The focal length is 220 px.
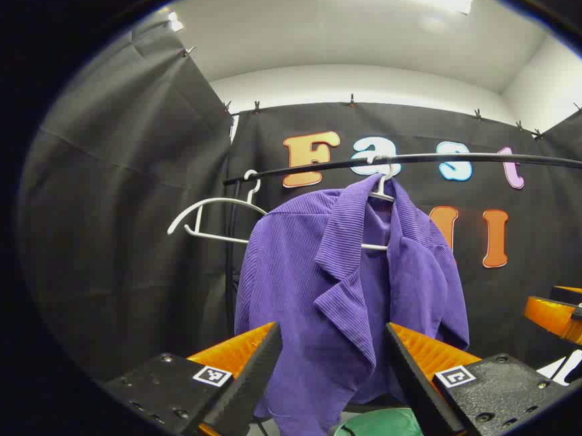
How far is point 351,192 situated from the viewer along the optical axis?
0.303 metres

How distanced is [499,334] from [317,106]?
1.601m

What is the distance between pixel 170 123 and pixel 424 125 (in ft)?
3.849

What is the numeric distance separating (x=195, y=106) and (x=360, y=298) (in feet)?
3.499

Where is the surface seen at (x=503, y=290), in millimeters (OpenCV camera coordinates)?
(814, 328, 479)

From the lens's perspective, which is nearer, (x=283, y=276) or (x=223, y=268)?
(x=283, y=276)

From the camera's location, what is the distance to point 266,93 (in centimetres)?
202.3

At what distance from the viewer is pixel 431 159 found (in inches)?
11.91

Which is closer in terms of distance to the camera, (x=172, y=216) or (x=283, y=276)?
(x=283, y=276)

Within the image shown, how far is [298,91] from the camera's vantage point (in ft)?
6.346

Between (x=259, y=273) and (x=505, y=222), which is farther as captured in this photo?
(x=505, y=222)

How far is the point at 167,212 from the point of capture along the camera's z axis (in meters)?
0.672

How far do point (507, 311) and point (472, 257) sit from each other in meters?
0.328

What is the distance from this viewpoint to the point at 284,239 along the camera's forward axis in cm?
28.8

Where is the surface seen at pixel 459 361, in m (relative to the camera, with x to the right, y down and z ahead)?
(0.077, 0.082, 0.057)

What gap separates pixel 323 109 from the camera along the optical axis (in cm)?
106.7

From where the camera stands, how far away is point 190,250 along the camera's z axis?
2.493 ft

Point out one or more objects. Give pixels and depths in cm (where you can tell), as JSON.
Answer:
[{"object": "black rail", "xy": [478, 158], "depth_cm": 25.0}, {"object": "white hanger", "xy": [381, 193]}]
